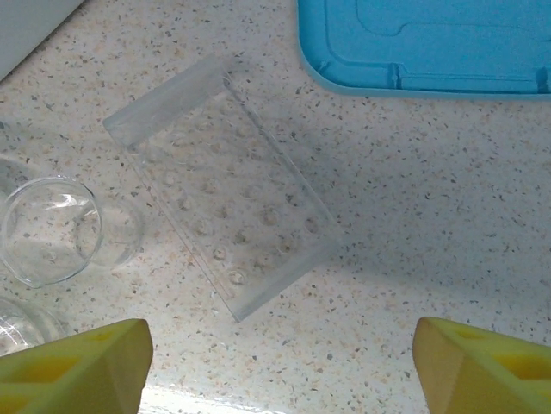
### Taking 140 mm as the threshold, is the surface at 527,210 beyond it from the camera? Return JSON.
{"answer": true}

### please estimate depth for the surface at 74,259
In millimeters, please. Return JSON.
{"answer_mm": 206}

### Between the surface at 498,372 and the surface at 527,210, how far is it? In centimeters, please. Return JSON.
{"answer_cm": 21.4}

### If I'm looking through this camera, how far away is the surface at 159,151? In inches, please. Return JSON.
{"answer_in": 8.6}

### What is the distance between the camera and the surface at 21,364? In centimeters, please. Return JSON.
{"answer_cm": 6.7}

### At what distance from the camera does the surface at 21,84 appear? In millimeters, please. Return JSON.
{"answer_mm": 219}

